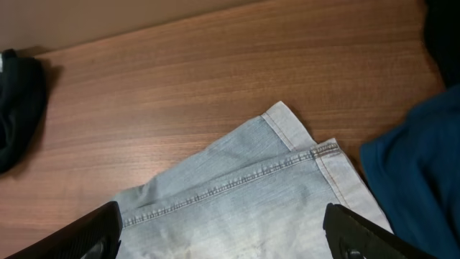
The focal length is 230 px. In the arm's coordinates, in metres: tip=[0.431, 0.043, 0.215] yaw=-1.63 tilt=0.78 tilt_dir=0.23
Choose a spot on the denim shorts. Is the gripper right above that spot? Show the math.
Denim shorts: at (232, 206)
Where the gripper would land: (274, 207)
Error right in the image ≈ -0.057 m
Error up in the image ≈ 0.001 m
Image right, in the arm's axes = (cos(yaw), sin(yaw)) = (cos(-1.63), sin(-1.63)) = (-0.059, -0.998)
Image up, in the arm's axes = (-sin(yaw), cos(yaw)) = (0.998, -0.059)
Move = error right × image right + error up × image up = -0.057 × (-0.059, -0.998) + 0.001 × (0.998, -0.059) = (0.004, 0.057) m
Goal = tip + move = (0.431, 0.043) + (0.004, 0.057) = (0.435, 0.100) m
Length of the move = √(0.004² + 0.057²) = 0.057 m
Lined up (within 0.02 m)? 0.057 ≥ 0.02, so no
